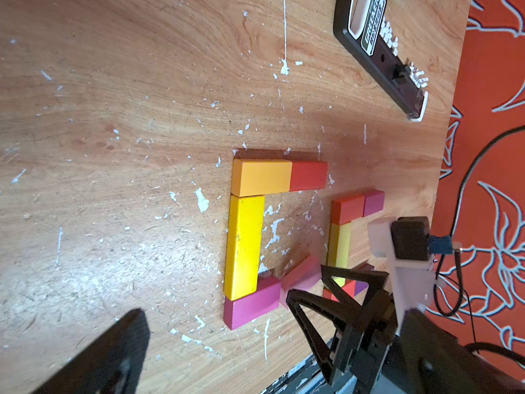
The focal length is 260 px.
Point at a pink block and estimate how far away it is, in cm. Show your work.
Position in the image: (242, 310)
Edge pixels: (223, 316), (280, 286)
Apparent span = sqrt((280 - 223)^2 + (316 - 286)^2) = 64 px
Actual span: about 6.4 cm
Depth = focal length * actual span / apparent span = 260 * 6.4 / 64 = 26.0 cm
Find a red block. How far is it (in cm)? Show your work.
Position in the image: (308, 171)
Edge pixels: (309, 161), (309, 189)
Apparent span = 189 - 161 = 28 px
Actual span: about 2.9 cm
Depth = focal length * actual span / apparent span = 260 * 2.9 / 28 = 26.9 cm
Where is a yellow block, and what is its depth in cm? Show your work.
Position in the image: (247, 208)
Edge pixels: (240, 297), (247, 197)
Apparent span = sqrt((247 - 240)^2 + (297 - 197)^2) = 100 px
Actual span: about 9.0 cm
Depth = focal length * actual span / apparent span = 260 * 9.0 / 100 = 23.4 cm
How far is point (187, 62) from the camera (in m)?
0.188
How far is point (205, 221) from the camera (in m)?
0.220
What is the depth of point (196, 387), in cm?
24.2
